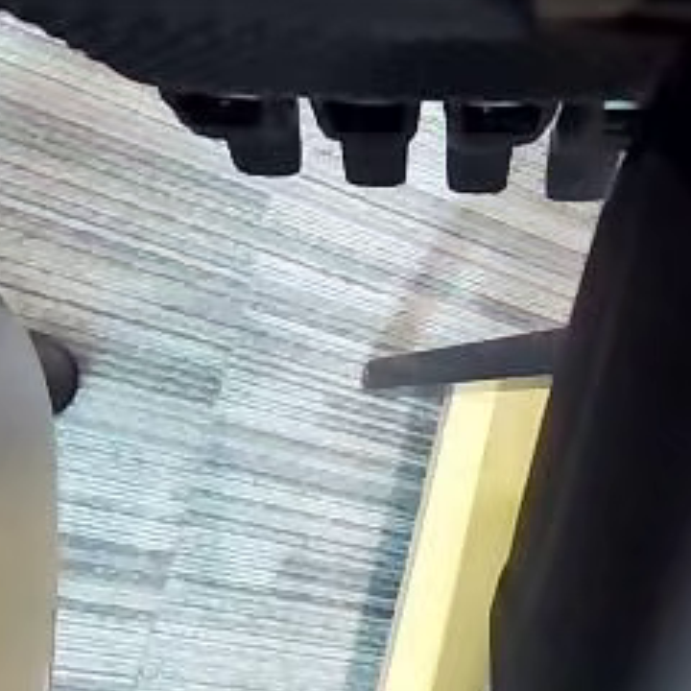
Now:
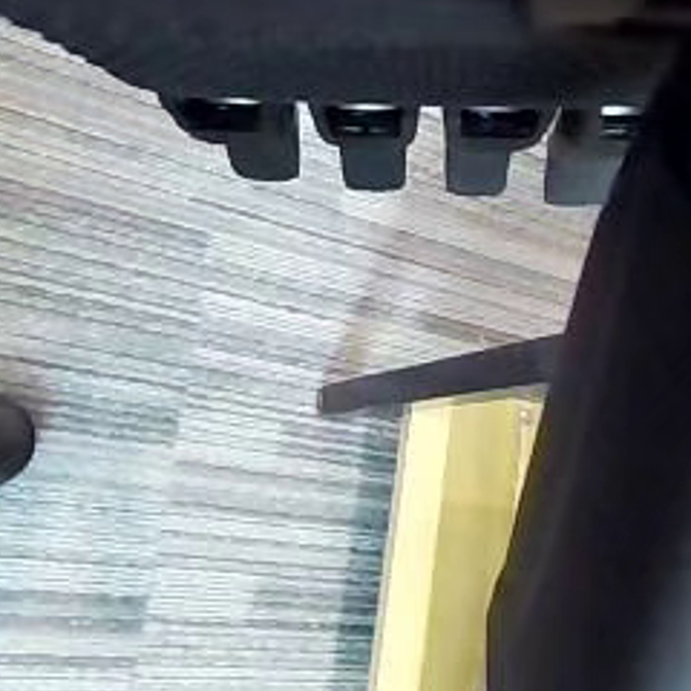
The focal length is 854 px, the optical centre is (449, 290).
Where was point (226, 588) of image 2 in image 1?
[252, 554]
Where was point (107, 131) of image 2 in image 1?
hidden
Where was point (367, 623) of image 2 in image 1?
[389, 606]
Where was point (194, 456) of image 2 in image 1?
[233, 418]
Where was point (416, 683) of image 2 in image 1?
[430, 675]
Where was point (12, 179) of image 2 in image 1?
[81, 124]
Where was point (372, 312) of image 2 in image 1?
[428, 290]
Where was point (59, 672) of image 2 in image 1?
[80, 616]
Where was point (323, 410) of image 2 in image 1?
[368, 385]
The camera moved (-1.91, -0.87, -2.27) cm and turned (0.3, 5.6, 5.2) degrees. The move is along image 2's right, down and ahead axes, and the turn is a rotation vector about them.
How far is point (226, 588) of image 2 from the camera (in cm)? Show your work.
Match in image 1: (252, 554)
Lens distortion: small
With the camera's turn undone = (252, 554) rotated by (-0.3, -5.6, -5.2) degrees = (187, 587)
Shift in x = 187 - 226 = -39 px
Pixels from centre = 187 - 449 = -262 px
Depth = (focal length · move right - pixels from centre · move ahead) / shift = (854 · (-1.91) - (-262) · (-2.27)) / (-39) = (-1631.14 - 594.74) / (-39) = -2225.88 / (-39) = 57.1 cm
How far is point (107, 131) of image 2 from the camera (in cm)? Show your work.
Match in image 1: hidden, so can't triangulate
Depth ≈ 56.0 cm
